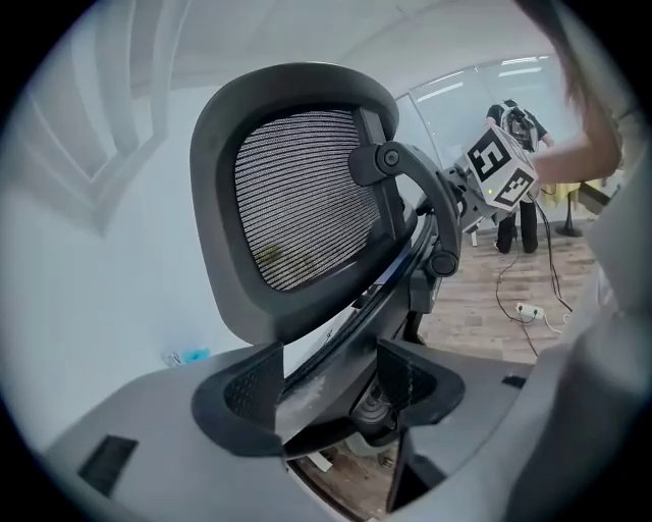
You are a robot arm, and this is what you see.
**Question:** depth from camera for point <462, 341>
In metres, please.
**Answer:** 0.784 metres or so.

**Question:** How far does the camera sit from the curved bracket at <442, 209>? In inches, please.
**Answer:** Roughly 4.2 inches.

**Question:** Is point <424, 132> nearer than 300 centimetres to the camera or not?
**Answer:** yes

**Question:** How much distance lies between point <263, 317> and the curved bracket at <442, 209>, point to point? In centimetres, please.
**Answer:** They're about 15.9 centimetres apart.

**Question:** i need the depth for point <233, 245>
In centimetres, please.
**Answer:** That's 8.8 centimetres.

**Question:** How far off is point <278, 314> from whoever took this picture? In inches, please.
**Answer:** The camera is 3.8 inches from point <278, 314>.

